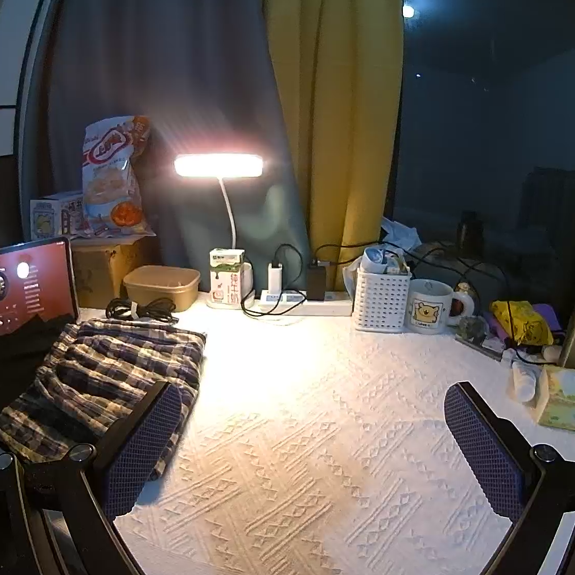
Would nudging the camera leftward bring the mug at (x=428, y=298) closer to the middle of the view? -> No
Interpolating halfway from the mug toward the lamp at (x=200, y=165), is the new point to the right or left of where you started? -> Left
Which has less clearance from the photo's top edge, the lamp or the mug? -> The lamp
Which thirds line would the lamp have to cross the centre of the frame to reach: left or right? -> Right
